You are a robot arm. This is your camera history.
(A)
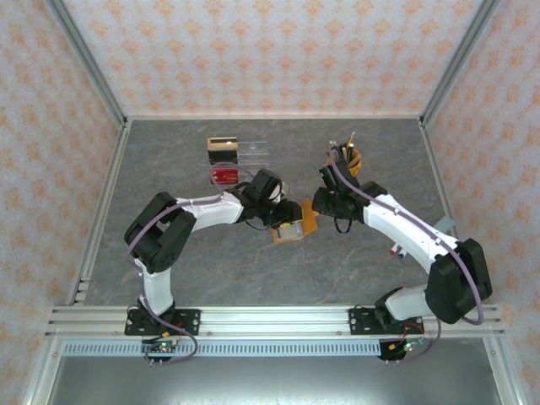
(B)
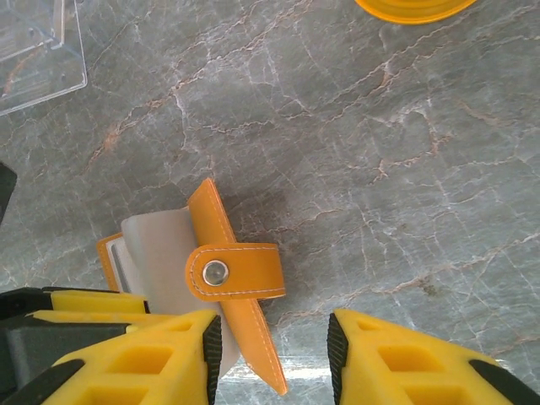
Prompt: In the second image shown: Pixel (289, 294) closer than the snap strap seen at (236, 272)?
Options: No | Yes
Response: No

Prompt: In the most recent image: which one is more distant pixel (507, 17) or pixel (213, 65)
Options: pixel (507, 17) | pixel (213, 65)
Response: pixel (213, 65)

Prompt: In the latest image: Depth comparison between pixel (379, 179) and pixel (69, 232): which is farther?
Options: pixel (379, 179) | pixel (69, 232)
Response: pixel (69, 232)

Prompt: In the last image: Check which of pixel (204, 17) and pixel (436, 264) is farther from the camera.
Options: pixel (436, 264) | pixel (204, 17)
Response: pixel (204, 17)

